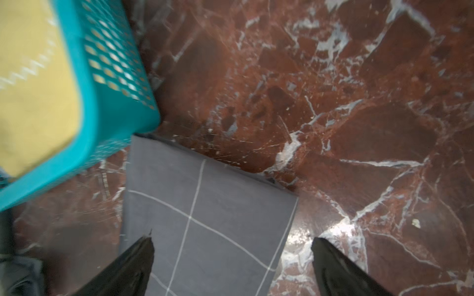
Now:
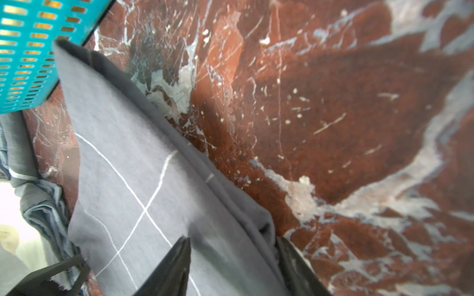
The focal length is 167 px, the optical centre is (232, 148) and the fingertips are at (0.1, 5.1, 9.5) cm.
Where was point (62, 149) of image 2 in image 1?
[53, 228]
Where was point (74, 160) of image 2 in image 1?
[65, 235]
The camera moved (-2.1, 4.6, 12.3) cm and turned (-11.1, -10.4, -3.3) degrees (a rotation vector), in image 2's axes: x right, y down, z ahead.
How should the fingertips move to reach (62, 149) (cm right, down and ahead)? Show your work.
Match in image 1: (53, 228)
Lens distortion: small
Corrected for the turn = (53, 228) rotated by (11.1, 10.4, 3.3) degrees = (113, 175)
Shift in x = 113 - 62 = 51 px
Pixels from centre = 113 - 232 = -119 px
Depth = (focal length * move right - pixels from centre * move ahead) / shift = (167 * (-2.1) - (-119) * 12.3) / 51 = (-350.7 - (-1463.7)) / 51 = 1113 / 51 = 21.8 cm
Right of the camera = (x - centre x) * depth / focal length = (62 - 232) * 21.8 / 167 = -22.2 cm
Down from the camera = (y - centre y) * depth / focal length = (149 - 148) * 21.8 / 167 = 0.1 cm
Offset = (right, down, depth) - fingertips = (-22.2, 0.1, 21.8) - (0.1, 5.1, 9.5) = (-22.3, -5.0, 12.3) cm
If I closed now, would that point be between the fingertips? no
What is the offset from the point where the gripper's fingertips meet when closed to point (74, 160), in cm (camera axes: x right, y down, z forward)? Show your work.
Match in image 1: (65, 235)
Lens distortion: small
Corrected for the turn = (65, 235) rotated by (11.1, 10.4, 3.3) degrees = (122, 182)
Shift in x = 122 - 74 = 48 px
Pixels from centre = 122 - 232 = -110 px
Depth = (focal length * move right - pixels from centre * move ahead) / shift = (167 * (-2.1) - (-110) * 12.3) / 48 = (-350.7 - (-1353)) / 48 = 1002.3 / 48 = 20.9 cm
Right of the camera ~ -19.9 cm
Down from the camera ~ 1.3 cm
Offset = (right, down, depth) - fingertips = (-19.9, 1.3, 20.9) - (0.1, 5.1, 9.5) = (-20.0, -3.8, 11.4) cm
If I closed now, would that point be between the fingertips? no
